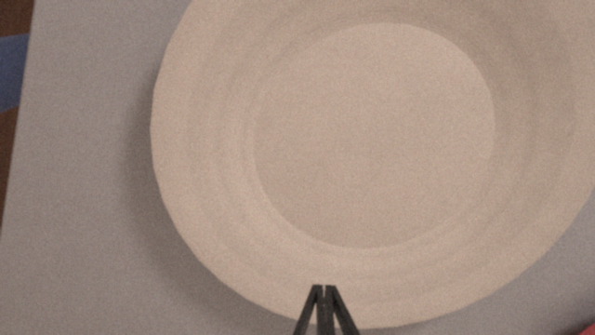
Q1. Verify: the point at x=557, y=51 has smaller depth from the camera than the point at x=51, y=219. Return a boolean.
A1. True

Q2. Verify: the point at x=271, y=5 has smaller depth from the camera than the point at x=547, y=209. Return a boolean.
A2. True

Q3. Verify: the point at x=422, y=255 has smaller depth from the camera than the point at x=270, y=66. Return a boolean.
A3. False

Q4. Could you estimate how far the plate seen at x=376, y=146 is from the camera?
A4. 22.3 centimeters.

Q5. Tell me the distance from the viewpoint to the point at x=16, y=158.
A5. 22.7 centimeters.

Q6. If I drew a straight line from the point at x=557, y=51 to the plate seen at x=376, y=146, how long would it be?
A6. 10.3 centimeters.

